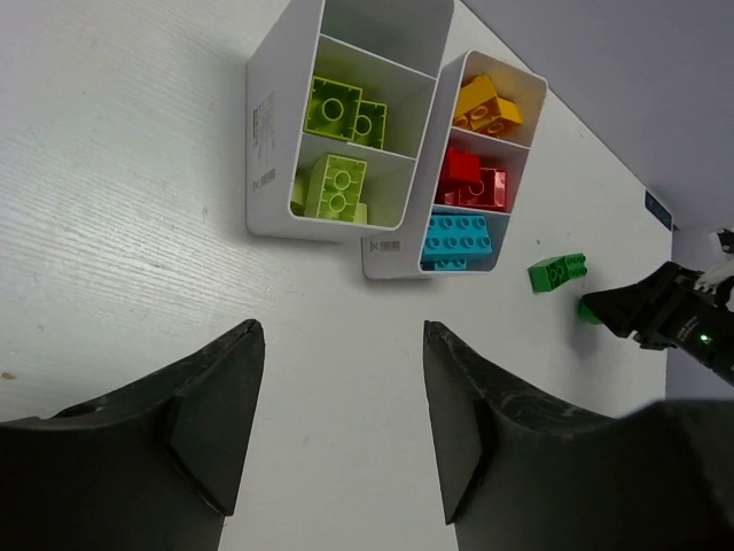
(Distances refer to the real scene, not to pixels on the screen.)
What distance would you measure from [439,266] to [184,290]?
0.641ft

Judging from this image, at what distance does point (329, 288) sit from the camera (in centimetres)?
37.7

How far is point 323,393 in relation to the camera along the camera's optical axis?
36.6 centimetres

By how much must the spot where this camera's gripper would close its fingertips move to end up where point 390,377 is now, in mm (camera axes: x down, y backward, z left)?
(71, -257, -34)

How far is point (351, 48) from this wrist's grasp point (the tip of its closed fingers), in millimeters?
194

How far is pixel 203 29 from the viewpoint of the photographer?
33.2 cm

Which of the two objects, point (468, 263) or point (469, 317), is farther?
point (469, 317)

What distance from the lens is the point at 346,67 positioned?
0.285m

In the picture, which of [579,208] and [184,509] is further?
[579,208]

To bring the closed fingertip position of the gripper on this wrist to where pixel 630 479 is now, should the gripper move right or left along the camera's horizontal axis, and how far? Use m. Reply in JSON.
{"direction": "right", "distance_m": 0.031}

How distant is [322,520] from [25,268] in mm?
276

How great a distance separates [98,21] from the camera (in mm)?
292

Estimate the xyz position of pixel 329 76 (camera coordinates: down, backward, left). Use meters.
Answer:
(-0.132, -0.292, 0.019)

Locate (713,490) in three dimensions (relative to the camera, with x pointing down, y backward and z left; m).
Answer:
(0.015, -0.032, -0.026)

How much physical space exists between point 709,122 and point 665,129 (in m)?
0.048

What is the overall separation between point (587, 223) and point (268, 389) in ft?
1.692

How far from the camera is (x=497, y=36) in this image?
543mm

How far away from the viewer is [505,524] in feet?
0.232

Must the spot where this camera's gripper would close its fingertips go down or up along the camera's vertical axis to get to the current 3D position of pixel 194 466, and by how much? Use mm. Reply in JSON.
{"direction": "down", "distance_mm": 20}

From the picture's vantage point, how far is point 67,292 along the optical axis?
0.270 m

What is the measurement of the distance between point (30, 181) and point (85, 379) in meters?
0.122

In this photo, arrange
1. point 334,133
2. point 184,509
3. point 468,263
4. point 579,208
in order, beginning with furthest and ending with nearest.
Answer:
1. point 579,208
2. point 468,263
3. point 334,133
4. point 184,509

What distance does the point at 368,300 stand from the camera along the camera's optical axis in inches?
15.74

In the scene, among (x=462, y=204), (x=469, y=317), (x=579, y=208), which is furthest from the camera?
(x=579, y=208)

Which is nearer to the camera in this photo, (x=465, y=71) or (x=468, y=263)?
(x=465, y=71)

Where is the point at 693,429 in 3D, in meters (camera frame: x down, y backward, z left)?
(0.011, -0.034, -0.025)

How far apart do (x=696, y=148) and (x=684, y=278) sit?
0.287 m
